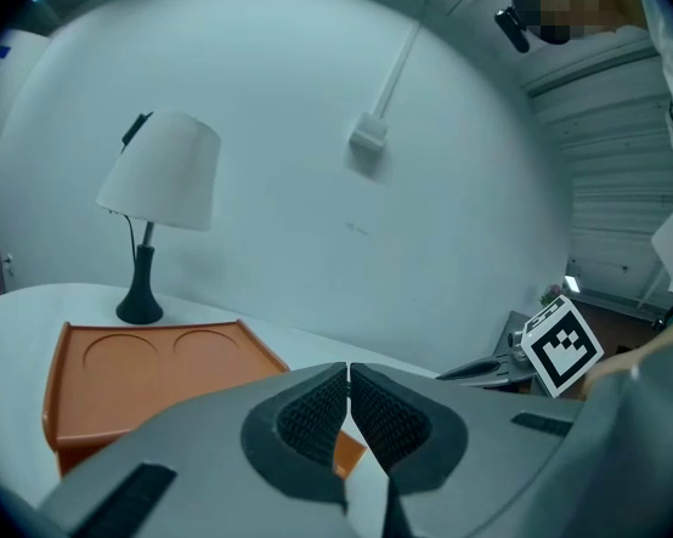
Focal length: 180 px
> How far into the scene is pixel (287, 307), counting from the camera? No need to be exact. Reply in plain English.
Maybe 48 centimeters.
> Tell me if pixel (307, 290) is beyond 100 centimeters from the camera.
nope
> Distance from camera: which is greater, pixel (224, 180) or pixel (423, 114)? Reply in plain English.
Pixel (423, 114) is farther.
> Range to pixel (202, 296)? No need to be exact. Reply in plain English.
Pixel (202, 296) sits about 43 centimeters away.
